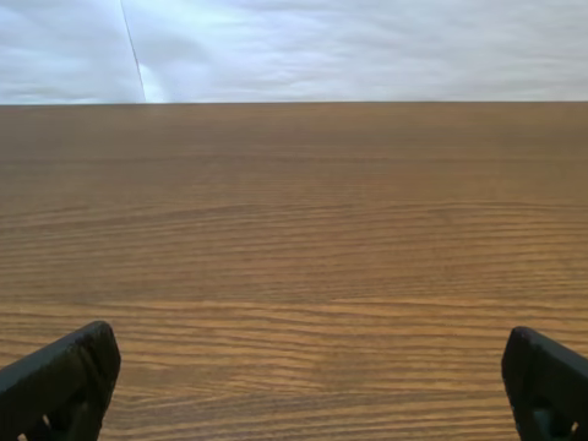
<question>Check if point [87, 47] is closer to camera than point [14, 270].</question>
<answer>no</answer>
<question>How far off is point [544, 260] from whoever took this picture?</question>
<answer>about 322 mm</answer>
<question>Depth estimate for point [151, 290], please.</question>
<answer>about 310 mm</answer>
